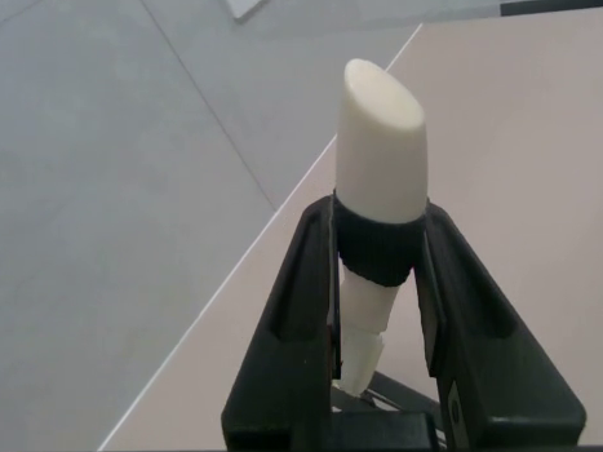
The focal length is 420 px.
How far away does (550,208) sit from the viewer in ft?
1.590

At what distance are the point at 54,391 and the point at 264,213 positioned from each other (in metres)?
0.328

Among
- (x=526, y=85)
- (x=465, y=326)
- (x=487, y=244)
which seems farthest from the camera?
(x=526, y=85)

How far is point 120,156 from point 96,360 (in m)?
0.219

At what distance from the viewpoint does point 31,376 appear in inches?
16.53

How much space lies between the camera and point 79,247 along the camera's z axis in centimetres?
43.6

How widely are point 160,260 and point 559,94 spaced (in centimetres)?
63.2

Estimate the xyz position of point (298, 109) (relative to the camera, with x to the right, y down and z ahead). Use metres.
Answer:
(-0.002, -0.180, 0.656)

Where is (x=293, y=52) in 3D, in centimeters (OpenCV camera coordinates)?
(-1.0, -25.6, 62.6)

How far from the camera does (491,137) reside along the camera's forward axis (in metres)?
0.609

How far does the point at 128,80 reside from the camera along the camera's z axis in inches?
17.67

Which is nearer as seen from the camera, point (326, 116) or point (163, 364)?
point (163, 364)

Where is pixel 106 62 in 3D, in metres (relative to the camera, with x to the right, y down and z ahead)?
(-0.188, -0.159, 0.429)

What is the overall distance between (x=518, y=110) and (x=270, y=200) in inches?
16.28

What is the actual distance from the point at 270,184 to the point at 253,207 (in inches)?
1.80

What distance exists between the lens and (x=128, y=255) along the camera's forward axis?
47.8 centimetres

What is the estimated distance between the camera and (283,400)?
0.061 meters

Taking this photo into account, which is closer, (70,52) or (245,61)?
(70,52)

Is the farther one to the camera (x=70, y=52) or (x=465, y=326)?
(x=70, y=52)

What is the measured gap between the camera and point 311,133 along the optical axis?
69.0 centimetres

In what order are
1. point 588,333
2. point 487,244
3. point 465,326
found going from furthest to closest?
point 487,244 → point 588,333 → point 465,326

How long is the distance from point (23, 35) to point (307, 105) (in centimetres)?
38.3

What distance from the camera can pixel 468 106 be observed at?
68.2cm
